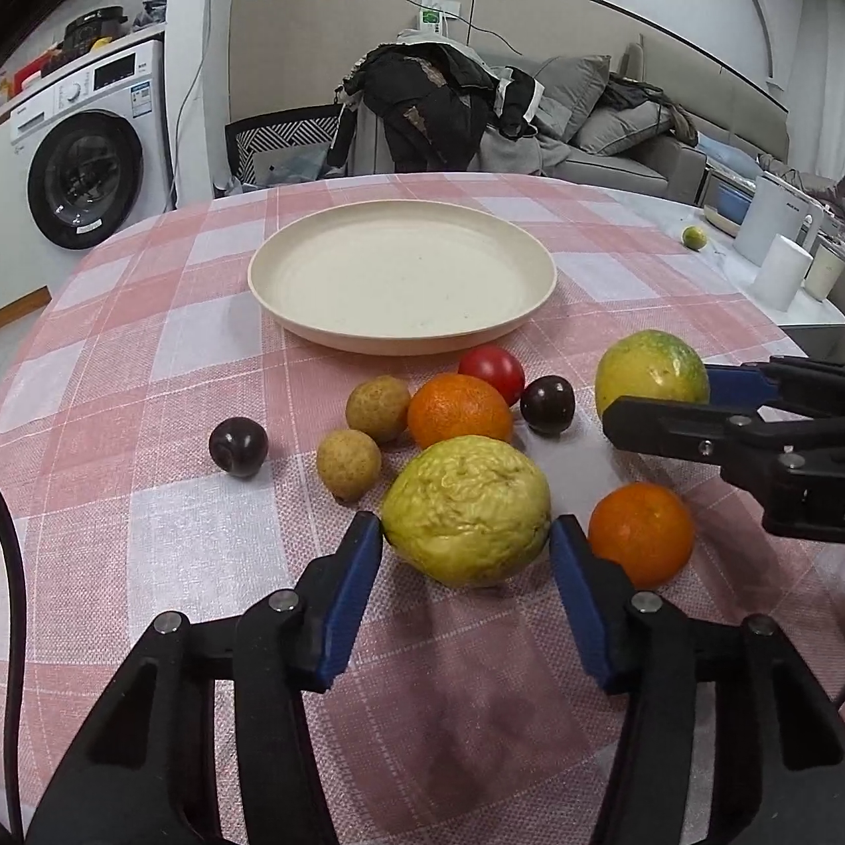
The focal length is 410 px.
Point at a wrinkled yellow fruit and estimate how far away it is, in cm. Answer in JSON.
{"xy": [466, 514], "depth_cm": 11.9}
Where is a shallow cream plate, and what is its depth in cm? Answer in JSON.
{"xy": [378, 277], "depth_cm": 29.6}
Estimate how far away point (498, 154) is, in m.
1.20
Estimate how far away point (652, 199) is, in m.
1.06
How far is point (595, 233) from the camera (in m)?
0.43
